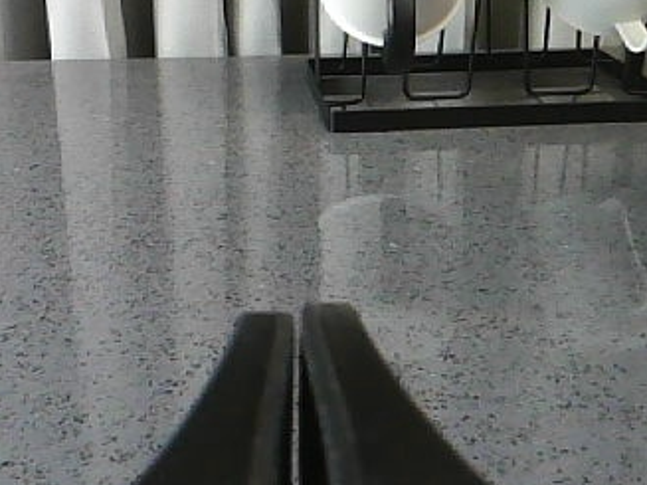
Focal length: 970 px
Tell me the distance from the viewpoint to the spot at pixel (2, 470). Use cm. 31.8 cm.
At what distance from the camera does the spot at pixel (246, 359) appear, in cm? 10.1 cm.
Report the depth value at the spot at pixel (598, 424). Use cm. 33.7 cm.
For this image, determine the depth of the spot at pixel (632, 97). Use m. 0.650 m.
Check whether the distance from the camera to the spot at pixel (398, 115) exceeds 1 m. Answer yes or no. No.
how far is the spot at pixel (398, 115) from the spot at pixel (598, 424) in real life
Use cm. 30.3 cm.
